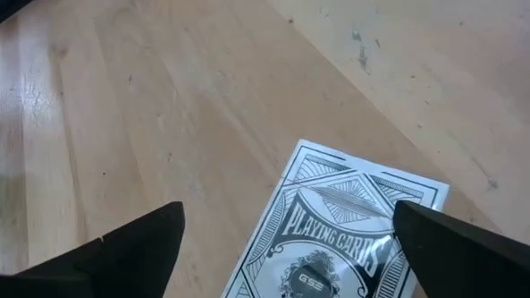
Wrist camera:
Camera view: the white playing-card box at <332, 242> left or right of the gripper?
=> right
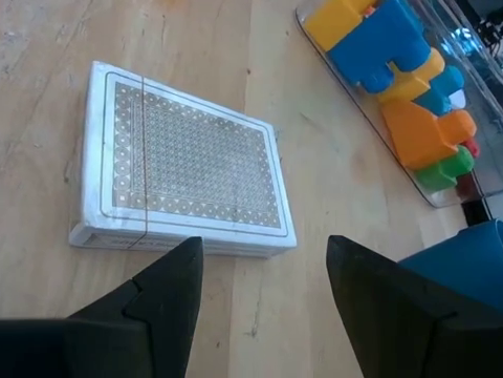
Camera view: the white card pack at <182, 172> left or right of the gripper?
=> left
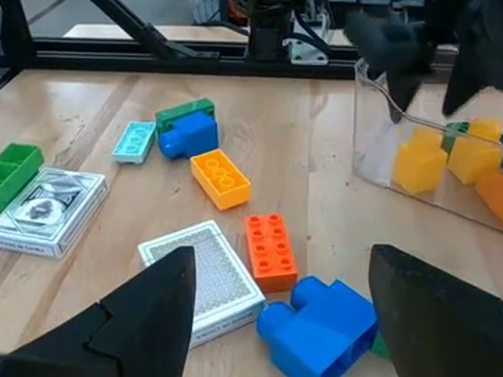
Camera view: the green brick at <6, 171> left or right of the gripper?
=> left
